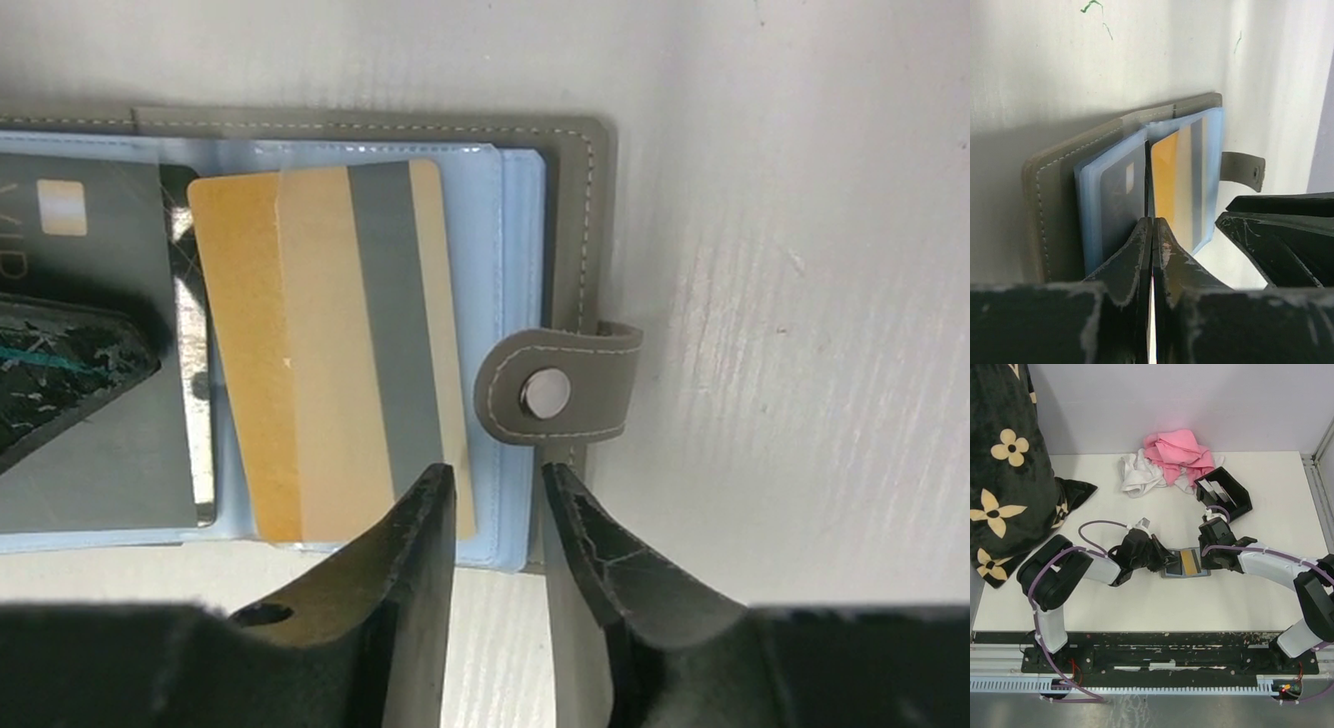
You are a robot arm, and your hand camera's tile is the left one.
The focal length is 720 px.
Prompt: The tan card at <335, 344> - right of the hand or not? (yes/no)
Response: no

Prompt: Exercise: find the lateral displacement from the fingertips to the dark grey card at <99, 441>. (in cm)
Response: Approximately 9.0 centimetres left.

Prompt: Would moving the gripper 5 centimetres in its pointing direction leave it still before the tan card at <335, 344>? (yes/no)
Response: no

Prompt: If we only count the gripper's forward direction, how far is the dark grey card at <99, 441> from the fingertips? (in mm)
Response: Still 13 millimetres.

